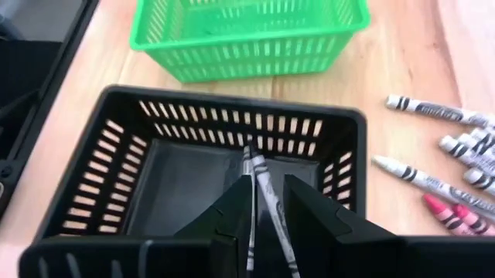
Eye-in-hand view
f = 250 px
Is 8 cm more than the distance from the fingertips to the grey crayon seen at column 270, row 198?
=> Yes
